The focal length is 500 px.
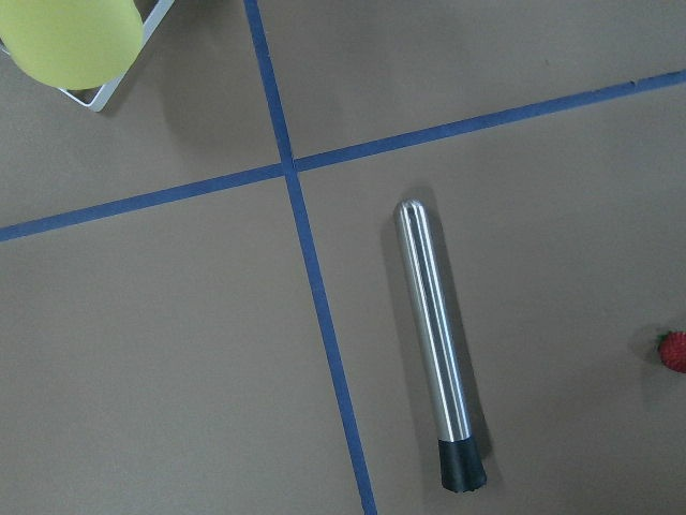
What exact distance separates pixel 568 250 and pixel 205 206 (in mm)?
273

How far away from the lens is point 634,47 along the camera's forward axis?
1.222 ft

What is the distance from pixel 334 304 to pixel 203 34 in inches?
8.74

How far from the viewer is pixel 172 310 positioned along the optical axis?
37.0 cm

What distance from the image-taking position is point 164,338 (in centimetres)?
37.0

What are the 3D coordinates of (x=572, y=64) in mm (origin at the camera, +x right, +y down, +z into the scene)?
(171, -146, 372)

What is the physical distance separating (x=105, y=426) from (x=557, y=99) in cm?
41.6

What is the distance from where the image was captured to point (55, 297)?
1.209ft

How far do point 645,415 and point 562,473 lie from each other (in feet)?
0.252

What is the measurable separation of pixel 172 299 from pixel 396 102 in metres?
0.222

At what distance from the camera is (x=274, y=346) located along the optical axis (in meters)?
0.371

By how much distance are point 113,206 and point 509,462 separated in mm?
352

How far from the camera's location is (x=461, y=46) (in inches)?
14.61

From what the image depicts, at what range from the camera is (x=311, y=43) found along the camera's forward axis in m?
0.370

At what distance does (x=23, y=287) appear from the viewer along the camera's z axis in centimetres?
36.8

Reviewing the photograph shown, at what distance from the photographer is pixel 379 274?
0.371 meters

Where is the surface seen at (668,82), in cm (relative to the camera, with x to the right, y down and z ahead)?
(24.4, -13.4, 37.3)

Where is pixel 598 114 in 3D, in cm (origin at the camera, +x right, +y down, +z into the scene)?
(19.1, -10.9, 37.2)
